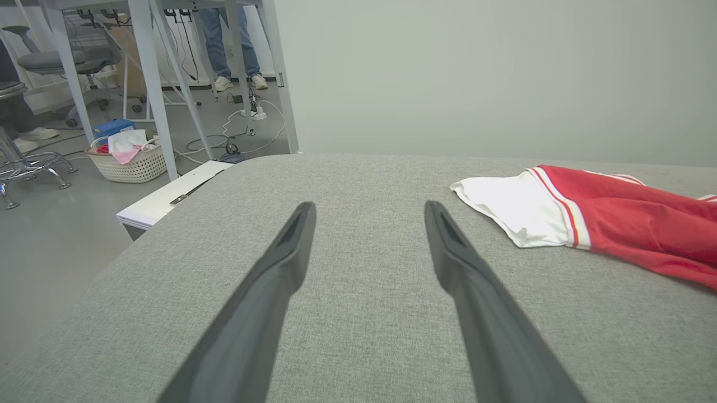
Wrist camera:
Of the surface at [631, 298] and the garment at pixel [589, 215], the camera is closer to the surface at [631, 298].
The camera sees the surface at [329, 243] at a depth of 28.2 cm.
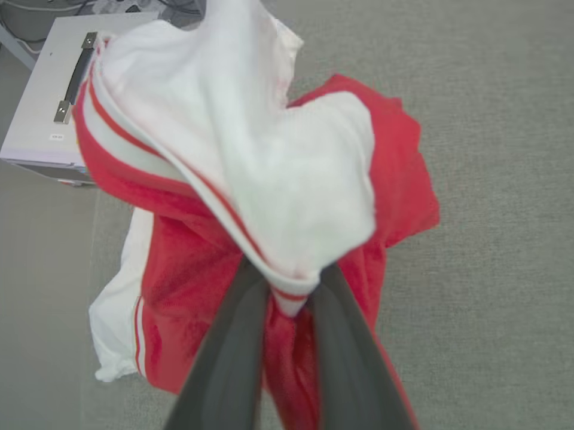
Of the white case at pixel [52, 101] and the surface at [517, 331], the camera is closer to the surface at [517, 331].
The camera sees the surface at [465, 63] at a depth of 21.3 cm.
